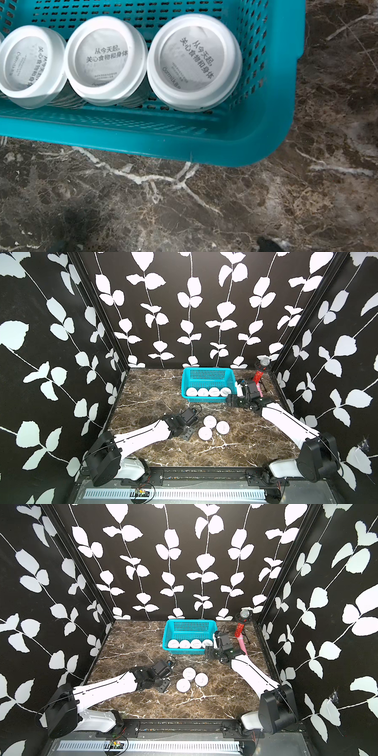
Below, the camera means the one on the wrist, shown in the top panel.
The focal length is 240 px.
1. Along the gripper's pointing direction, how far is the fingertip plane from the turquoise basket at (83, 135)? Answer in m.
0.073
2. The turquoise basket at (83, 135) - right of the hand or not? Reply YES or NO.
NO.
